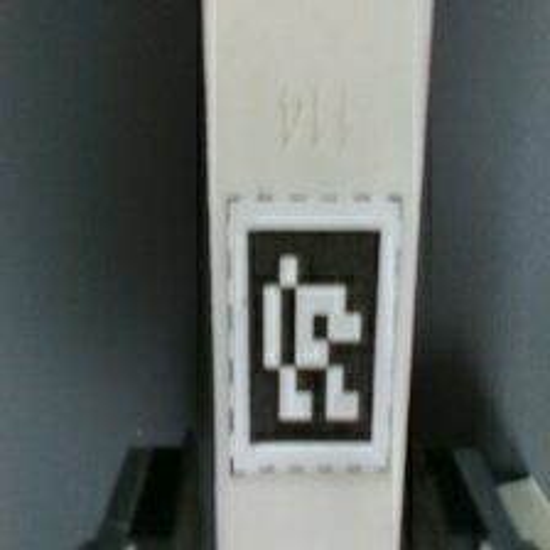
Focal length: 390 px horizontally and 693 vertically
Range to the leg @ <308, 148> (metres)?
That's 0.058 m.
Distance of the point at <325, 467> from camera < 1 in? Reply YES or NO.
NO
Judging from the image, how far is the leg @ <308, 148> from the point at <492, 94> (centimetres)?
Just about 5.0 cm.
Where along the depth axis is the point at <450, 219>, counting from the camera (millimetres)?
Estimated at 88 mm.
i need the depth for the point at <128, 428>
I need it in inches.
It's 3.8 in away.
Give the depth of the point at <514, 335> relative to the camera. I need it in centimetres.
About 9.2 cm.
